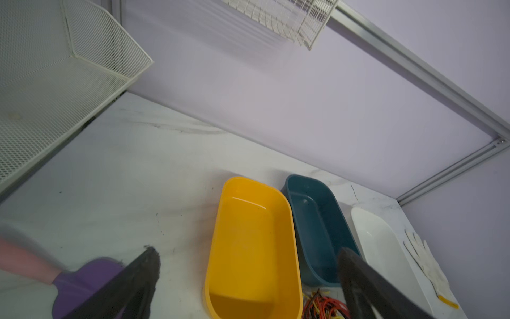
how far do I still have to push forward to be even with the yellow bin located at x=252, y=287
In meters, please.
0.131 m
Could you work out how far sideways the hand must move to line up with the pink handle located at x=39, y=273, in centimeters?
26.4 cm to the left
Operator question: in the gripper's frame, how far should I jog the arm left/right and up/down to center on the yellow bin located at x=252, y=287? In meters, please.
0.006 m to the right; 0.257 m down
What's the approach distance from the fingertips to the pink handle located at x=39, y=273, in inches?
3.2 in
